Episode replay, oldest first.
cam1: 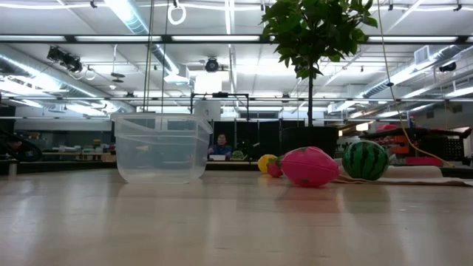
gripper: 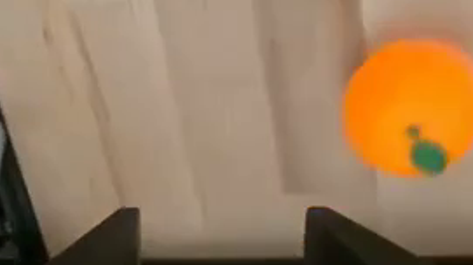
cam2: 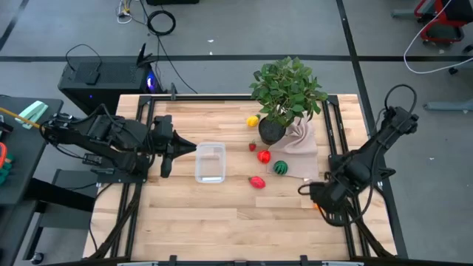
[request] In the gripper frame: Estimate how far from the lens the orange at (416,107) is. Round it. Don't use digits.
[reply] Twenty-one centimetres.
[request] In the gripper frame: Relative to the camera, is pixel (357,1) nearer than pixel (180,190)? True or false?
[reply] True.
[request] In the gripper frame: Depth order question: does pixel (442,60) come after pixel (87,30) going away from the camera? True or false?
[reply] False.
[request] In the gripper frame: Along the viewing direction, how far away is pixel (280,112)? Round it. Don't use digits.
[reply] Twenty-seven centimetres.
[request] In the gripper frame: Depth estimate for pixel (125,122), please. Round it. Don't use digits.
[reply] Twenty-nine centimetres.
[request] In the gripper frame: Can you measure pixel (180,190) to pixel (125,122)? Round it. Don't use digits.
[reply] Five centimetres.
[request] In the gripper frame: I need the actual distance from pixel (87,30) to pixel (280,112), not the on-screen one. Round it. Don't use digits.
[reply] Ten centimetres.
